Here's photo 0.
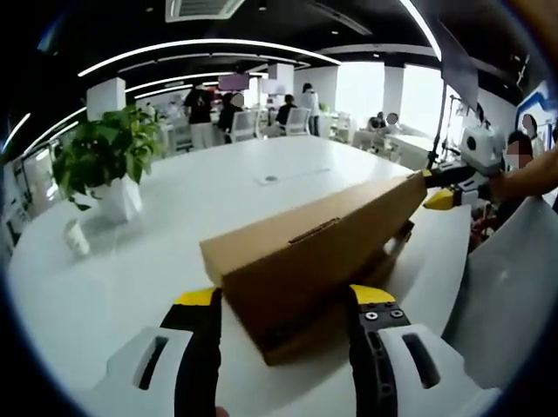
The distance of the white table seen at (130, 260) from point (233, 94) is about 2.928 meters.
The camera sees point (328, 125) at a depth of 4.114 meters.
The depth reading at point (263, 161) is 0.742 meters.
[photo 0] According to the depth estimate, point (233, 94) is 2.451 meters from the camera.
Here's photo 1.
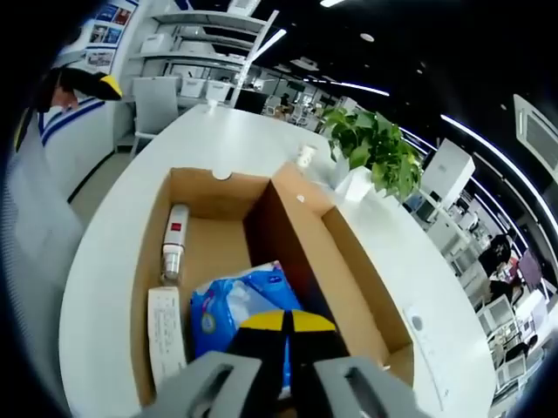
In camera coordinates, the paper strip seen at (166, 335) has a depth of 0.093 meters.
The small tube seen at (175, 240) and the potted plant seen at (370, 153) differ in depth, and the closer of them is the small tube.
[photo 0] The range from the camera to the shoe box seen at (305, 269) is 0.103 meters.
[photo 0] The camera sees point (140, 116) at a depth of 0.347 meters.
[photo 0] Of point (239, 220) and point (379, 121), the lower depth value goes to point (239, 220).
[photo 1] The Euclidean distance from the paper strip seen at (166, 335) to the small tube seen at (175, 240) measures 0.129 meters.
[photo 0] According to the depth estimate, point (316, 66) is 5.026 meters from the camera.
